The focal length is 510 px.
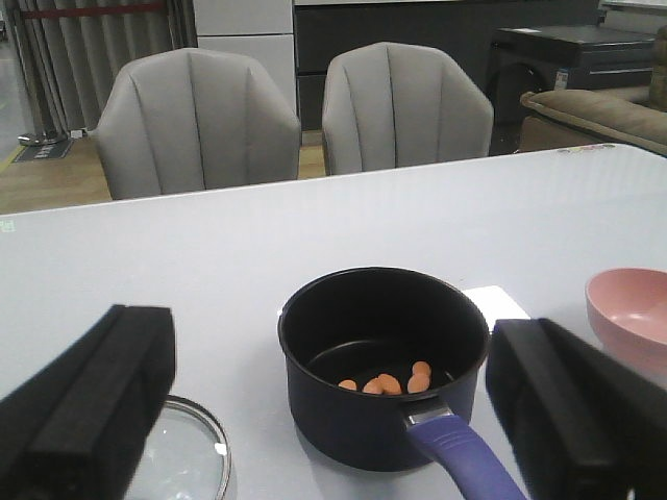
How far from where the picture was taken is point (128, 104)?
124.0 centimetres

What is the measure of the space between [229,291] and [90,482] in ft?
1.837

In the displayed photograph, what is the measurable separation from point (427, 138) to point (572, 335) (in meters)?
1.400

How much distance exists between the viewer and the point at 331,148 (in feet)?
4.293

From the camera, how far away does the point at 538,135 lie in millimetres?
1859

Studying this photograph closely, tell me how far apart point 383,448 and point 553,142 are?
166.2 centimetres

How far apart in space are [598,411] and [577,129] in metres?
1.823

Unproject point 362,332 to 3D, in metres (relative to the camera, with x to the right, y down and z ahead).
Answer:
(0.028, 0.108, 0.519)

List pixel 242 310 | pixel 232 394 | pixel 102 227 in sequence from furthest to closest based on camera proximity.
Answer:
pixel 102 227, pixel 242 310, pixel 232 394

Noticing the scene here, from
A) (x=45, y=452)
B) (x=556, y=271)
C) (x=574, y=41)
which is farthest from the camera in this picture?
(x=574, y=41)

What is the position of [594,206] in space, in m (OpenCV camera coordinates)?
(0.413, -0.032, 0.818)

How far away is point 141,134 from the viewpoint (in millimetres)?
1264

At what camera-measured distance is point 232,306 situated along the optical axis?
59.2 cm

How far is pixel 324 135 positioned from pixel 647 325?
0.916 m

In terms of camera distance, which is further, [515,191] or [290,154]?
[290,154]

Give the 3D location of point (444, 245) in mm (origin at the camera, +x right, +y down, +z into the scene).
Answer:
(154, 26, 715)

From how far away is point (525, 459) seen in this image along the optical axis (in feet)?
0.287

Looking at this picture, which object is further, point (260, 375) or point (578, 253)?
point (578, 253)

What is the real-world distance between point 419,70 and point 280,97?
399 millimetres

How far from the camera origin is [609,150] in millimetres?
1062

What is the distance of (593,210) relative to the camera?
80.6cm

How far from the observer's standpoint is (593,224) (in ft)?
2.515

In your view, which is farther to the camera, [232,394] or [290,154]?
[290,154]
